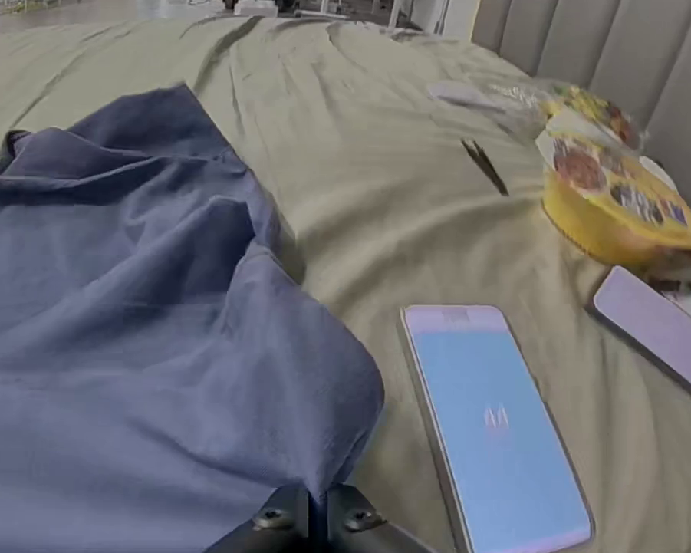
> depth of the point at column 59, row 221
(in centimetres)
24.5
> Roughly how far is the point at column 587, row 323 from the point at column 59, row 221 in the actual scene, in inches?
14.6
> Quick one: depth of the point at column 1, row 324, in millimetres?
183
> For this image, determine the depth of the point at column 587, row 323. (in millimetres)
284
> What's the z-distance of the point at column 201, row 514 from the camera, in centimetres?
13.5
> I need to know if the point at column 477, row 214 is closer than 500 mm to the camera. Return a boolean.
True
